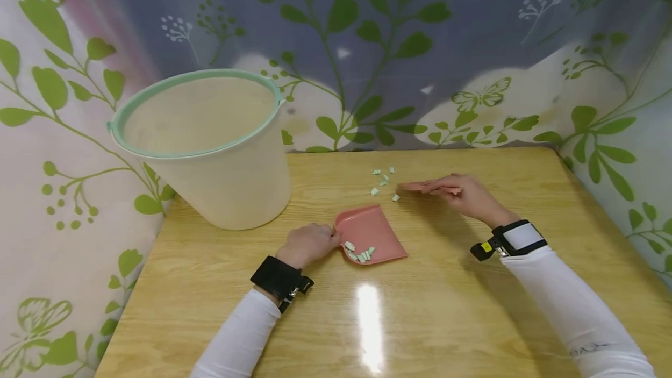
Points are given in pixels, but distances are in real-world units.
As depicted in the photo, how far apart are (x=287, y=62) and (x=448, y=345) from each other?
2.052ft

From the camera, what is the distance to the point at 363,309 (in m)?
0.485

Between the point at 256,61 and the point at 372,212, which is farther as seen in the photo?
the point at 372,212

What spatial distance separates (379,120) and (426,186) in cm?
23.1

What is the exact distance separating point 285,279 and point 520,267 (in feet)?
1.159

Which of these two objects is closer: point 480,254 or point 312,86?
point 480,254

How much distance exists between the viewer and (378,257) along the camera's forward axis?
546mm

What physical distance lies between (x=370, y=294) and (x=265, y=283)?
20.3 cm

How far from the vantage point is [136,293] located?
526mm

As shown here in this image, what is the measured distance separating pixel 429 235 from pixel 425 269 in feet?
0.276

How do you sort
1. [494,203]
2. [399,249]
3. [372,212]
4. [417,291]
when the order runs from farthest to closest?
[372,212], [399,249], [417,291], [494,203]

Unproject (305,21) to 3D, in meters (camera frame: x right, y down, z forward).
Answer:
(-0.051, -0.312, 0.452)

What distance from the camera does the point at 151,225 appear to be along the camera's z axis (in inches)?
22.68

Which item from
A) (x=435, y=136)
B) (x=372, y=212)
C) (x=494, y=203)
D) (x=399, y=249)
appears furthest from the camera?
(x=435, y=136)

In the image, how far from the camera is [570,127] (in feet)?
2.180

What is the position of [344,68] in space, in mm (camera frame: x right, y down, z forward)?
(16, -264, 534)

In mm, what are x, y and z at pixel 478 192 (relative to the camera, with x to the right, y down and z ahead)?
(240, 6, 457)

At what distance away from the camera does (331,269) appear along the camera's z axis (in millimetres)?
537

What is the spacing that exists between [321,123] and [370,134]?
13.0cm

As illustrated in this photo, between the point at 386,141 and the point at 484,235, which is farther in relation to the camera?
the point at 386,141

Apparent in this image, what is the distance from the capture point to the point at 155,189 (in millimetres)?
591

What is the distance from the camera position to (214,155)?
0.367 metres

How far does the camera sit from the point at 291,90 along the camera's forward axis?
1.878ft
